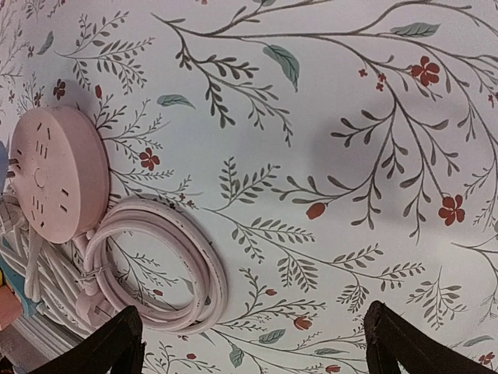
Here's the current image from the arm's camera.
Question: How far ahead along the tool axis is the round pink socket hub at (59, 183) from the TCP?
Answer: 6.8 centimeters

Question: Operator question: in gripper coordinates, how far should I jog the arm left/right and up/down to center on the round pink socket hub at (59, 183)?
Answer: left: 12.5 centimeters; up: 2.8 centimeters

